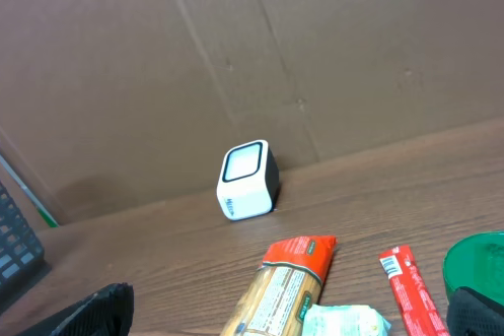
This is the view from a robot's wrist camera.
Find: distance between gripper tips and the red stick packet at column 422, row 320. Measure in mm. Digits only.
216
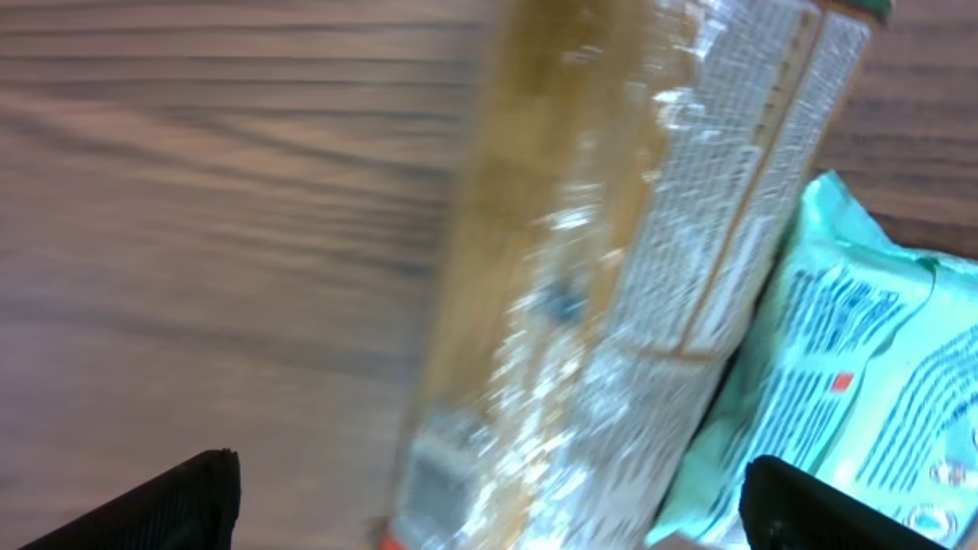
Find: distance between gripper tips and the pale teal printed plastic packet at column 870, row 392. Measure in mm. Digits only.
109
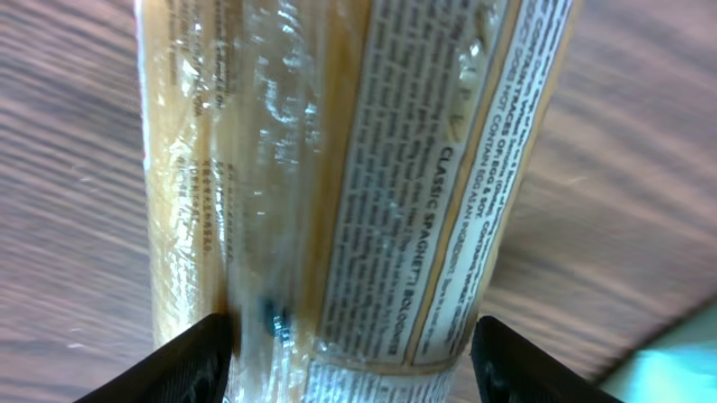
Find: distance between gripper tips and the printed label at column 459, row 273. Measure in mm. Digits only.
33
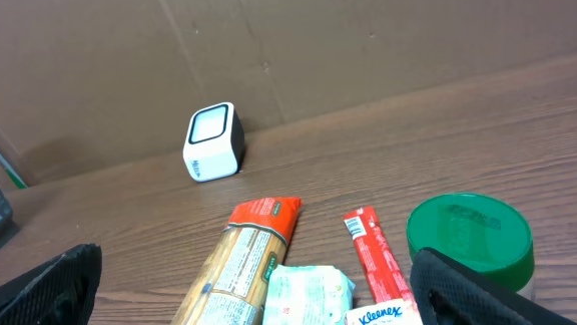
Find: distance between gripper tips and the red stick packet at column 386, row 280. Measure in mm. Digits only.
216
